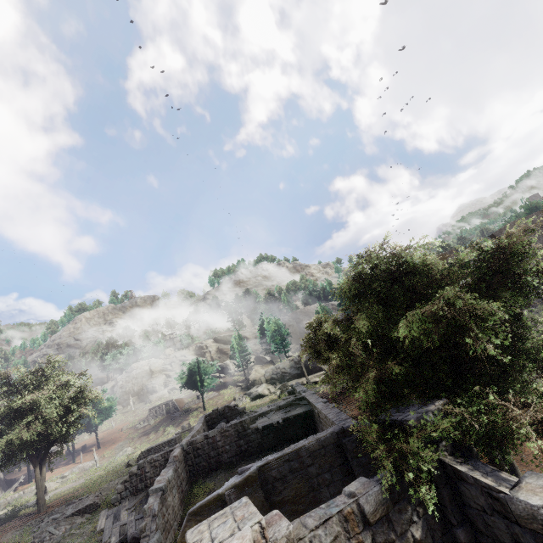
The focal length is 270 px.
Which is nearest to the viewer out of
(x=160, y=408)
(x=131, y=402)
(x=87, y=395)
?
(x=87, y=395)

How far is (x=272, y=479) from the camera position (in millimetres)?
10562

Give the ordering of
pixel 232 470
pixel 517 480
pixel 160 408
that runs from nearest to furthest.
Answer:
pixel 517 480 → pixel 232 470 → pixel 160 408

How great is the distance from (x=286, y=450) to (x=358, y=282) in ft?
24.4

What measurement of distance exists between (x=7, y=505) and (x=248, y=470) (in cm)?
3867

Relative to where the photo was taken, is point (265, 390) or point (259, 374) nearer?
point (265, 390)

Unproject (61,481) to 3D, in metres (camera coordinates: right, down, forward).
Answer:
(-26.06, 26.06, 33.69)

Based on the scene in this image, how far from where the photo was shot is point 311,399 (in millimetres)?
18578

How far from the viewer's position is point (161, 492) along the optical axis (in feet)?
44.1

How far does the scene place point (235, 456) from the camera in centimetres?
1902

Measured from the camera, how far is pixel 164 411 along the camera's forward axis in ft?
170

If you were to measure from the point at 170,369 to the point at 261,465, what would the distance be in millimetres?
77306

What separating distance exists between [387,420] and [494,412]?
2.25 m

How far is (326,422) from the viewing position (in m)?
14.8

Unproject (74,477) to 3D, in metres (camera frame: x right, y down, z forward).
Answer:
(-24.52, 25.58, 33.75)

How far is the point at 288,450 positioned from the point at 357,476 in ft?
9.24

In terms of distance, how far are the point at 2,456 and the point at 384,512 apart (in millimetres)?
26118

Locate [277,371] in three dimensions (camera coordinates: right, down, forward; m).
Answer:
(1.15, 17.99, 49.00)

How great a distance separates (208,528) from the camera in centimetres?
507

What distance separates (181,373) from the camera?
155ft

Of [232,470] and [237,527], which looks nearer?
[237,527]

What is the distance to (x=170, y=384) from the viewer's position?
251 feet

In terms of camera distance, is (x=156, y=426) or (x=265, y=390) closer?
(x=265, y=390)
